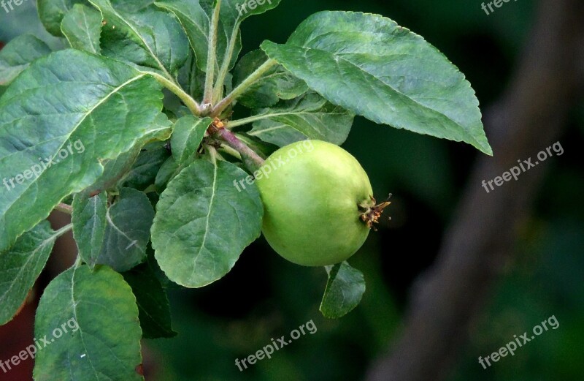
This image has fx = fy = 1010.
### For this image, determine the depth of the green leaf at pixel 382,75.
around 31.9 centimeters

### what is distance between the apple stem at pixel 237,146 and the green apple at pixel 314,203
around 4.1 centimeters

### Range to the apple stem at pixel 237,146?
around 34.7 centimeters

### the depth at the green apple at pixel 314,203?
around 32.1 centimeters

